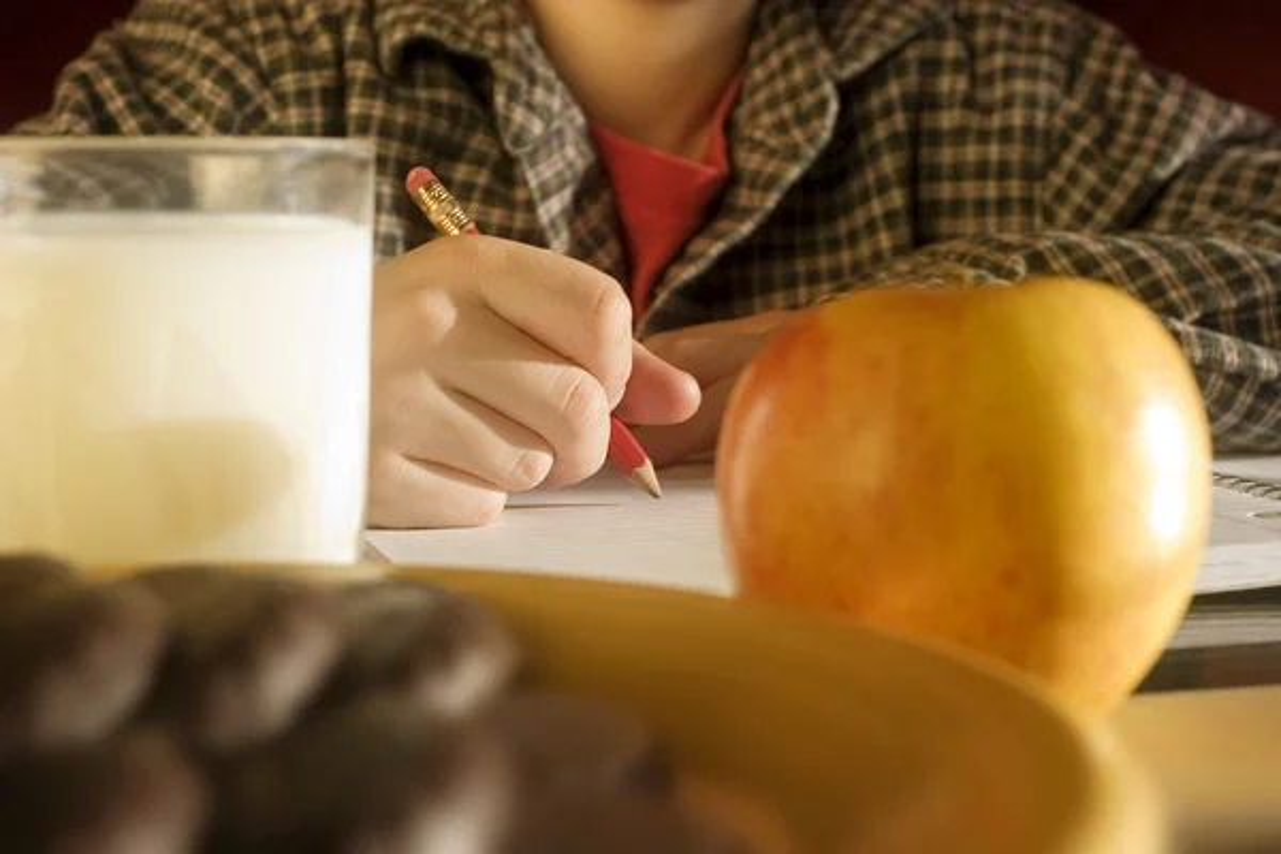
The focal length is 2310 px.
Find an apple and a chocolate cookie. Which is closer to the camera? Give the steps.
Apple: pixel (978, 475), depth ~ 37.7 cm
Chocolate cookie: pixel (242, 652), depth ~ 28.3 cm
Comparison: 28.3 < 37.7
Closer: chocolate cookie
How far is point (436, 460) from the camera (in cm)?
54.1
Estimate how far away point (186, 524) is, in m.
0.396
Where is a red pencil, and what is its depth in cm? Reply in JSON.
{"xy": [462, 223], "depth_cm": 57.1}
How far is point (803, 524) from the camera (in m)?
0.389
